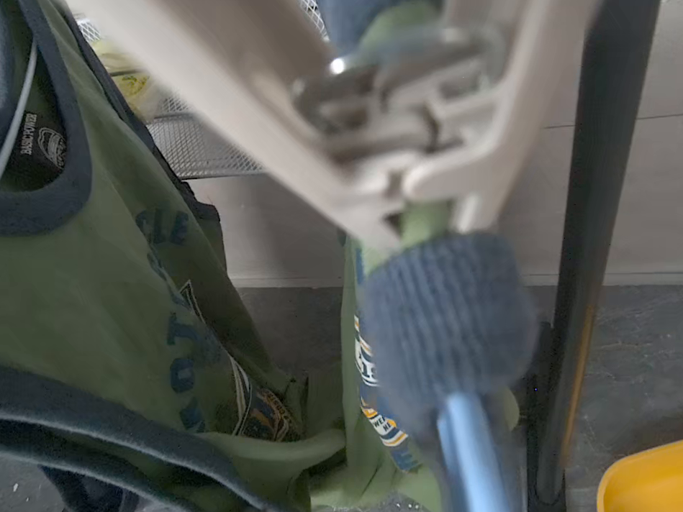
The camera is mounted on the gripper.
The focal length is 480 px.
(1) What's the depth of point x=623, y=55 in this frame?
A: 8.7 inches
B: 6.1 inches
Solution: B: 6.1 inches
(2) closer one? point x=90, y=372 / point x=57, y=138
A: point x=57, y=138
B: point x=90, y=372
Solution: B: point x=90, y=372
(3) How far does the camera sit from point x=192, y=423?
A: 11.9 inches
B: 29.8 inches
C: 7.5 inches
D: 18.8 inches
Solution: A: 11.9 inches
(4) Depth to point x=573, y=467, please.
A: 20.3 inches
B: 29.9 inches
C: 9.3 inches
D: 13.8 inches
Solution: A: 20.3 inches
